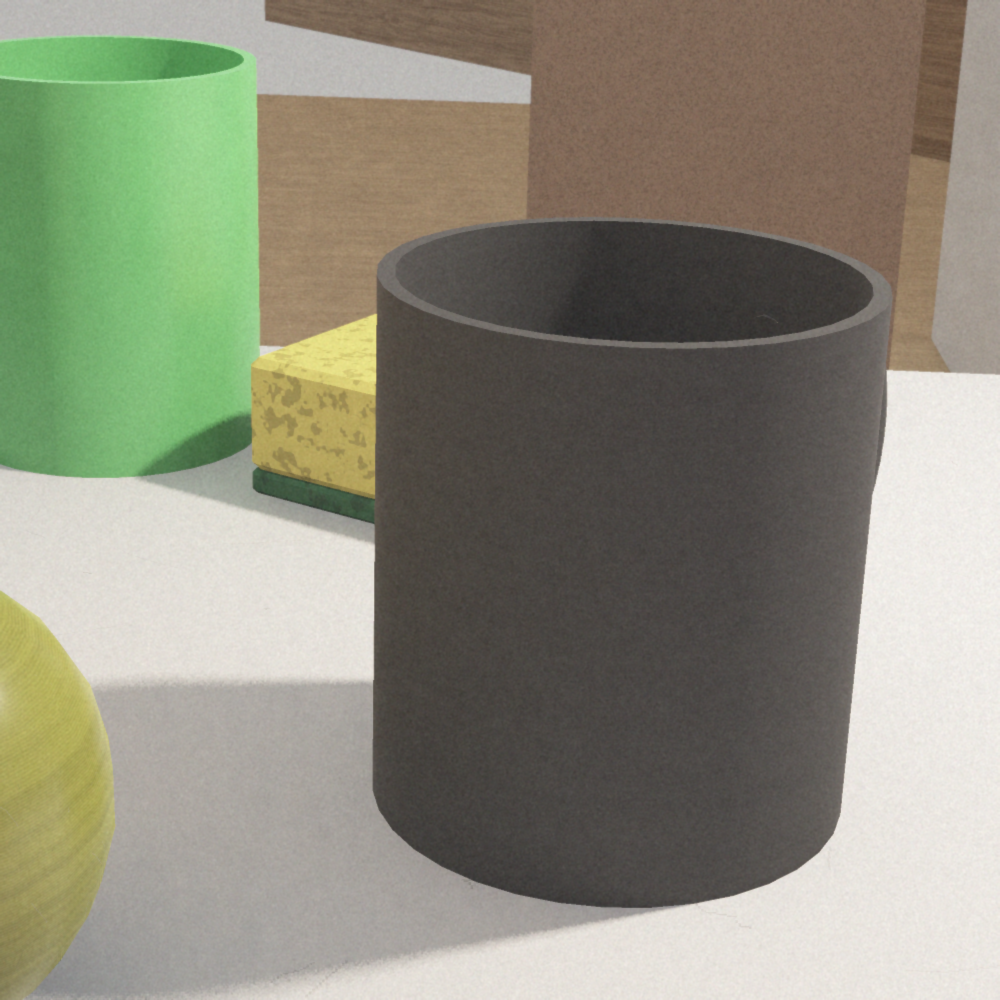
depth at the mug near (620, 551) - 12.2 in
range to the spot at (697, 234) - 14.7 in
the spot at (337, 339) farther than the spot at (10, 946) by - 9.5 in
